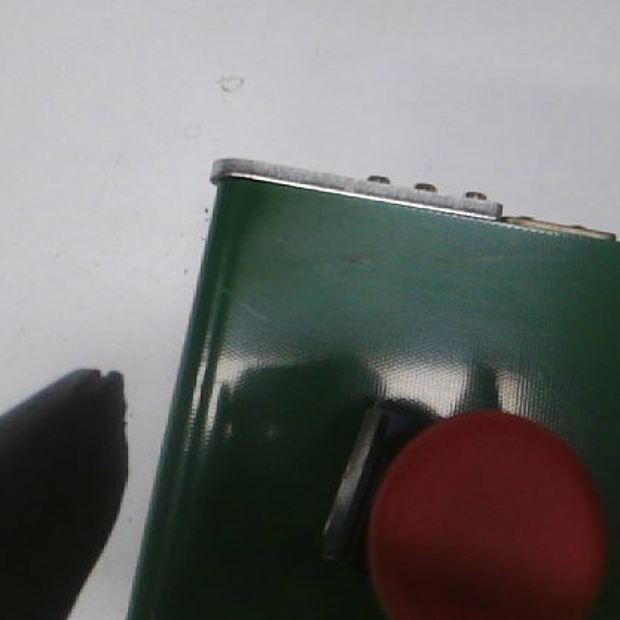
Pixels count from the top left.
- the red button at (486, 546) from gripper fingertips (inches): 0.8
